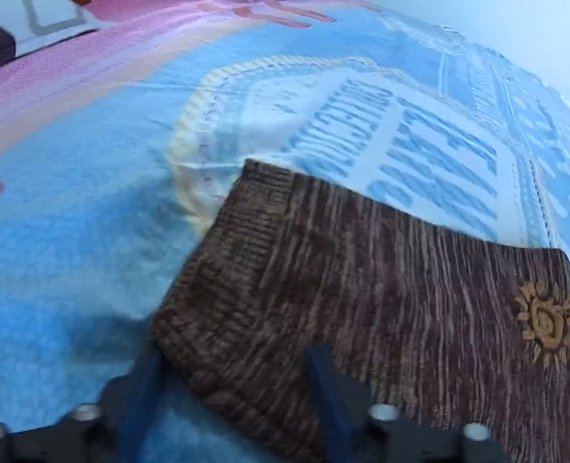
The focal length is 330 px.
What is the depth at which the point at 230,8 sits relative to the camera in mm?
450

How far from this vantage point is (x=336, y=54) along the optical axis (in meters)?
0.349

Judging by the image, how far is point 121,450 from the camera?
5.6 cm

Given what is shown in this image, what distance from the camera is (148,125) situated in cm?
20.0

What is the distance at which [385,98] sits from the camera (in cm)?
28.6

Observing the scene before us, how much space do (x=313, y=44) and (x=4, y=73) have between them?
378 millimetres

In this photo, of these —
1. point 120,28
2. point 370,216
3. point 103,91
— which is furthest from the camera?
point 120,28

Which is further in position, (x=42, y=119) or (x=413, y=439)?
(x=42, y=119)

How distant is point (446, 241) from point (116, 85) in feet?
0.892

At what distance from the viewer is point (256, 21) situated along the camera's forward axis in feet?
1.347

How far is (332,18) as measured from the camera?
0.517 m

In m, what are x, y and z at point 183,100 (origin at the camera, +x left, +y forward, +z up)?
(0.072, 0.229, 0.100)

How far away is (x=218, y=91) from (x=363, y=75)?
162 millimetres

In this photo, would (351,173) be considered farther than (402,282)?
Yes

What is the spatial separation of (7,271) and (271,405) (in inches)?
5.07

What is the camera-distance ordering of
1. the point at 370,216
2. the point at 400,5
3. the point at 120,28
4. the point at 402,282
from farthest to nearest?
the point at 400,5 > the point at 120,28 > the point at 370,216 > the point at 402,282

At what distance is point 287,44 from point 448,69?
0.264 metres

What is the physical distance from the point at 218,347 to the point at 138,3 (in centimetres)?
69.6

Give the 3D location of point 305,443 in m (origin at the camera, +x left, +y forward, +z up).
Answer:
(-0.009, 0.090, -0.066)

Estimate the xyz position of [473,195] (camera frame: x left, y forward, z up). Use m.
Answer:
(-0.138, 0.214, 0.029)

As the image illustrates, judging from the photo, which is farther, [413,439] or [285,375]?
[285,375]

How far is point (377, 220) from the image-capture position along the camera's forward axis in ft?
0.569

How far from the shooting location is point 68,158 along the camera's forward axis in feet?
0.547
